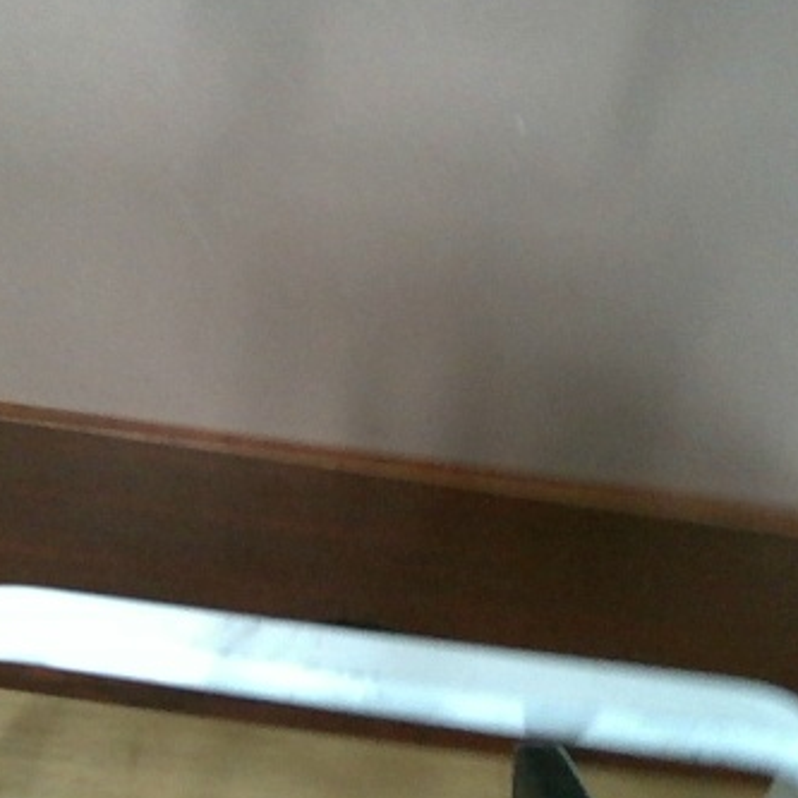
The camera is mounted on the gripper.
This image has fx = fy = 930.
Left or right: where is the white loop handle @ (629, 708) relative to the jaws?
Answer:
Right
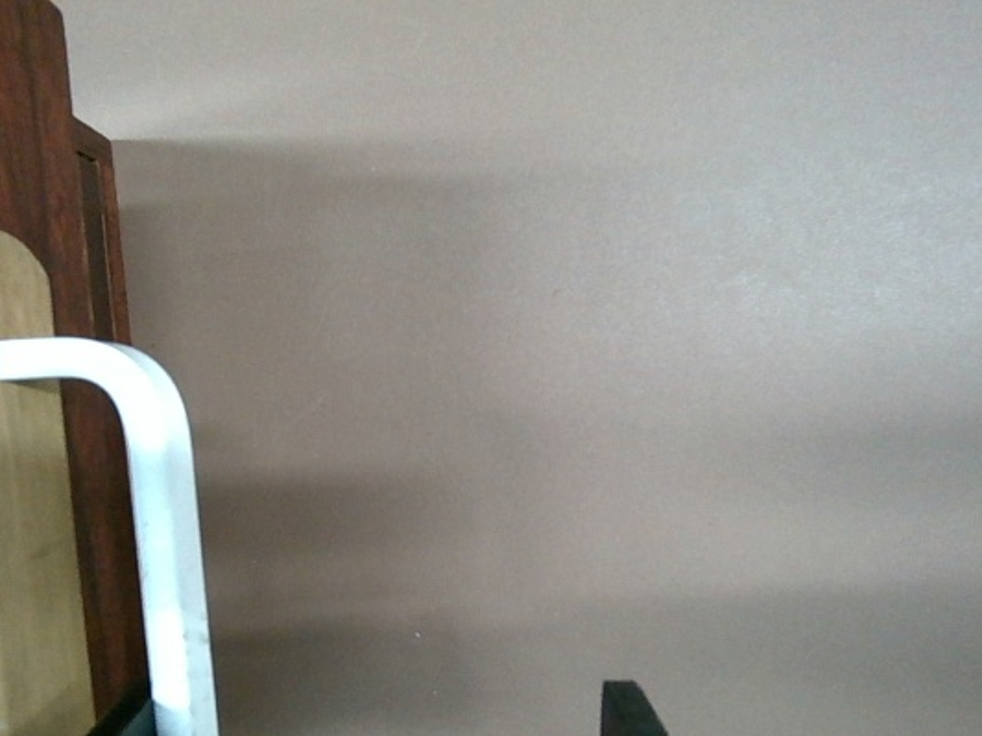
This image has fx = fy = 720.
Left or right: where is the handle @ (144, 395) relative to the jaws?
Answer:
Left
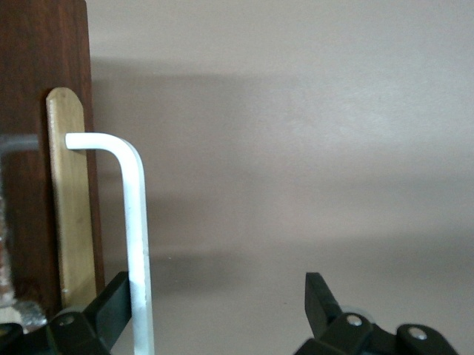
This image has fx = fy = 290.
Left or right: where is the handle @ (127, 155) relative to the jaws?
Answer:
Left
